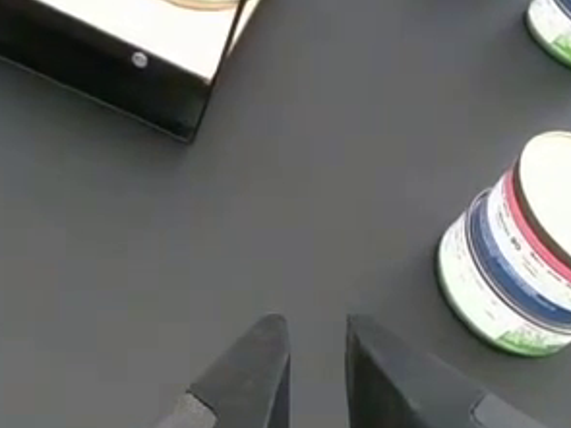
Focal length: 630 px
camera range to the spot at (x=146, y=390): 0.242 m
the spot at (x=155, y=82) depth from viewpoint: 0.300 m
the spot at (x=517, y=366) depth: 0.313 m
the spot at (x=163, y=78) depth (from camera): 0.297 m
the spot at (x=210, y=26) depth estimate: 0.311 m
depth of the spot at (x=273, y=266): 0.298 m
the spot at (x=229, y=142) camera depth: 0.335 m
